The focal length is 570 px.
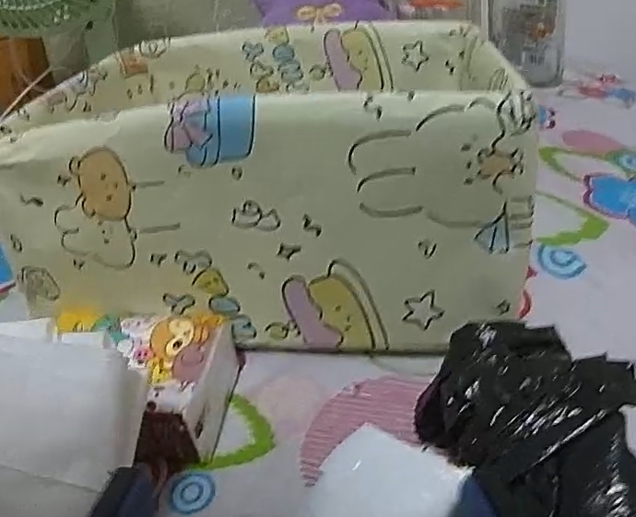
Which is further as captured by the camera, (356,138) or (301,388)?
(301,388)

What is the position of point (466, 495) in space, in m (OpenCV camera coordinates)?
(0.031, 0.048, 0.107)

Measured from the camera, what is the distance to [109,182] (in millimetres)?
171

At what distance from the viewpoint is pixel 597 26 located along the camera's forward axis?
60.2 cm

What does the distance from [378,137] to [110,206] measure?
3.44 inches

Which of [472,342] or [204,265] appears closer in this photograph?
[472,342]

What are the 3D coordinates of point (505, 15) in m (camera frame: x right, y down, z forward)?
(0.181, -0.241, 0.497)

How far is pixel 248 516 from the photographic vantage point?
0.15 m

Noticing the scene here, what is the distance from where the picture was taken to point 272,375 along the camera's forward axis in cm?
20.2

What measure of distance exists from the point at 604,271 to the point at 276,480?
0.584 ft

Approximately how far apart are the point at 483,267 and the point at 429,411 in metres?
0.05

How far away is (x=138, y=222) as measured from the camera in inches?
7.03

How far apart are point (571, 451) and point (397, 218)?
3.31 inches

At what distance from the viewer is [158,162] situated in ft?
0.55

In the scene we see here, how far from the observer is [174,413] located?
0.519 ft

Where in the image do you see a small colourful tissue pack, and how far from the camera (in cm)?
(190,366), 17.5 cm

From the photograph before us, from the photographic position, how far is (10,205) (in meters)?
0.18

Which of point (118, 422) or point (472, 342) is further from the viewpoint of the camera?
point (472, 342)

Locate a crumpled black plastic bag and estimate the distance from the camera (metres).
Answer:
[568,421], 0.128 metres
